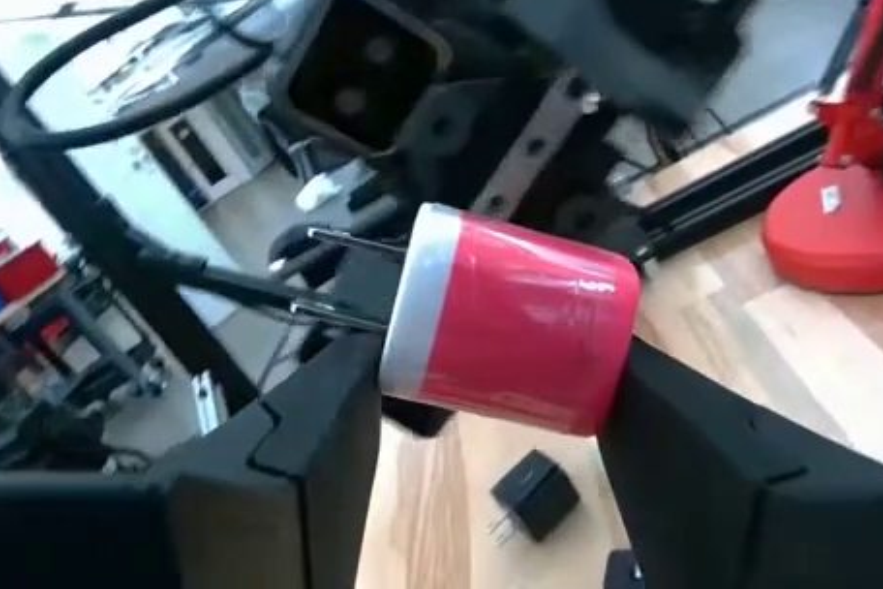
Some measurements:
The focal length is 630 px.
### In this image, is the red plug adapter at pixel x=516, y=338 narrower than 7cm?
yes

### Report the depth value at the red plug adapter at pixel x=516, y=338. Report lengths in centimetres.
around 8.7cm

